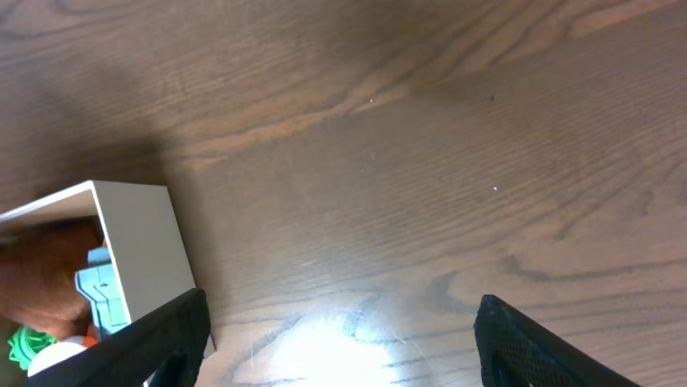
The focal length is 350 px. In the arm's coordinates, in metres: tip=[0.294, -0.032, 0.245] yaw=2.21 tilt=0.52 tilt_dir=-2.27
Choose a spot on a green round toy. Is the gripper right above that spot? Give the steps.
Green round toy: at (29, 340)
Where the gripper would land: (375, 247)
Gap right in the image ≈ -0.333 m
Gap up in the image ≈ -0.091 m
Image right, in the arm's axes = (cos(yaw), sin(yaw)) = (cos(2.21), sin(2.21)) = (-0.597, 0.803)
Image up, in the arm's axes = (-sin(yaw), cos(yaw)) = (-0.803, -0.597)
Move = gap right × image right + gap up × image up = -0.333 × (-0.597, 0.803) + (-0.091) × (-0.803, -0.597) = (0.272, -0.213) m
Target = tip + move = (0.294, -0.032) + (0.272, -0.213) = (0.566, -0.245) m
Length of the move = √(0.272² + (-0.213)²) = 0.345 m
Lined up (within 0.02 m)? 0.345 ≥ 0.02, so no
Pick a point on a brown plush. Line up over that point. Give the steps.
Brown plush: at (44, 304)
Where the gripper would land: (375, 247)
Gap right in the image ≈ -0.287 m
Gap up in the image ≈ -0.049 m
Image right, in the arm's axes = (cos(yaw), sin(yaw)) = (cos(2.21), sin(2.21)) = (-0.597, 0.803)
Image up, in the arm's axes = (-sin(yaw), cos(yaw)) = (-0.803, -0.597)
Move = gap right × image right + gap up × image up = -0.287 × (-0.597, 0.803) + (-0.049) × (-0.803, -0.597) = (0.211, -0.201) m
Target = tip + move = (0.294, -0.032) + (0.211, -0.201) = (0.505, -0.233) m
Length of the move = √(0.211² + (-0.201)²) = 0.291 m
Lined up already (within 0.02 m)? 0.291 ≥ 0.02, so no
